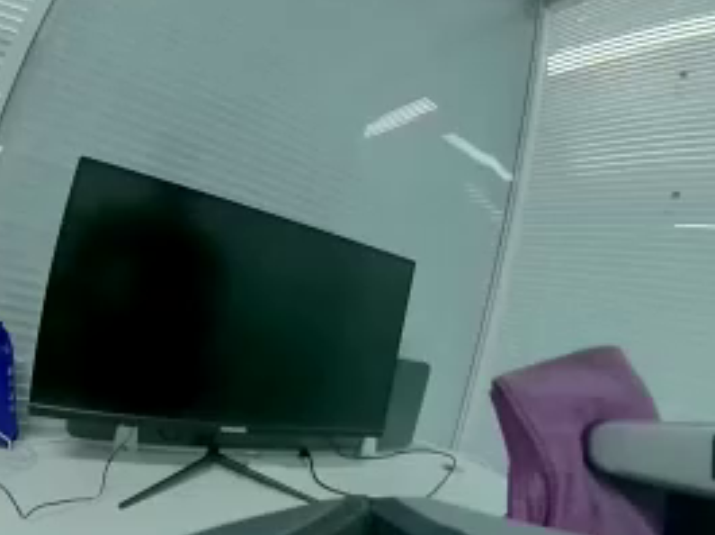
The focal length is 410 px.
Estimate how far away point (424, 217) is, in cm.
105.1
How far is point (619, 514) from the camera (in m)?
0.165
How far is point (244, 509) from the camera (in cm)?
59.0
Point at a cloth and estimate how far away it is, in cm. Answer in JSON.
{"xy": [567, 430], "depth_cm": 18.1}
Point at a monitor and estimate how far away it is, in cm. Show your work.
Pixel: (225, 301)
Opposite edges: (193, 441), (251, 208)
Size in the image = √((251 − 193)² + (441 − 208)²) = 240 px
Physical size ≈ 38.5 cm
Distance from the camera = focal length × physical size / size in the image = 410 × 38.5 / 240 = 65.8 cm
